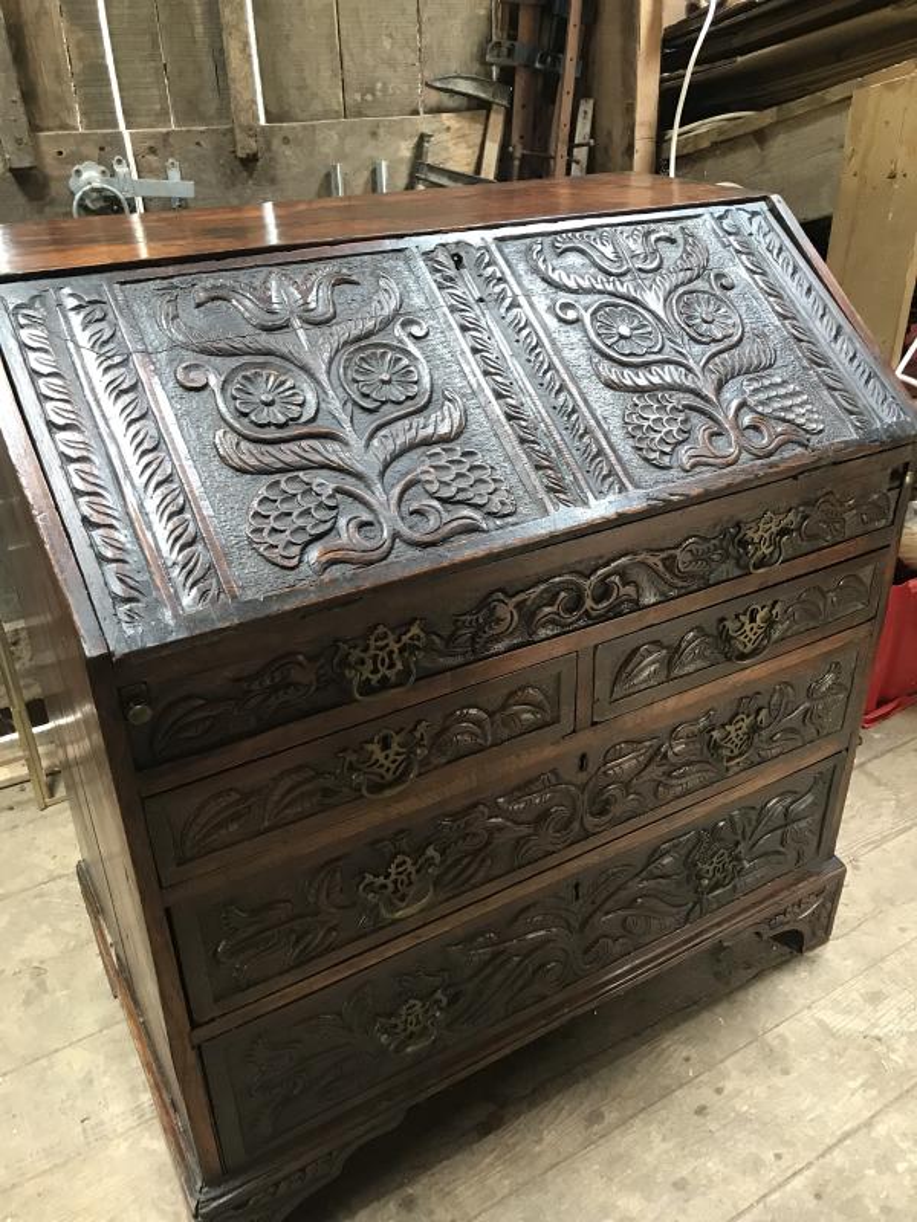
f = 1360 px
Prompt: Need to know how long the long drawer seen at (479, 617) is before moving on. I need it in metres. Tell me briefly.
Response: The length of the long drawer seen at (479, 617) is about 0.83 metres.

